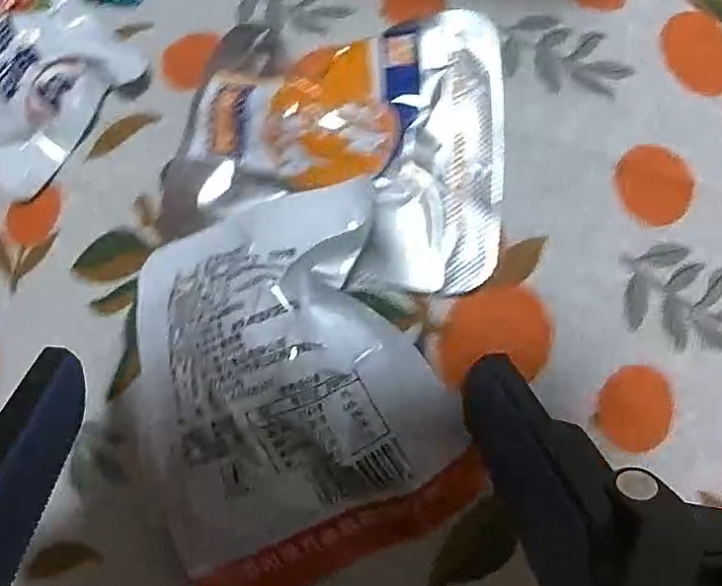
What depth does the camera see the surface at (619, 155) at? 137 millimeters.
How far away does the surface at (459, 122) sit from the point where this was shot? 135 millimeters.
Does the camera see the surface at (540, 14) from a shorter distance than the surface at (410, 516)? No.
Need to know if the surface at (535, 202) is further from the camera than the surface at (350, 509). Yes.
Not the pixel distance, the real one: how far is the surface at (459, 122) from the surface at (350, 509)? 87 millimeters.
What distance separates the surface at (206, 476) from the camera? 104 millimeters.
Tell me how far it is between the surface at (540, 14) and the surface at (206, 476). 141 millimeters.
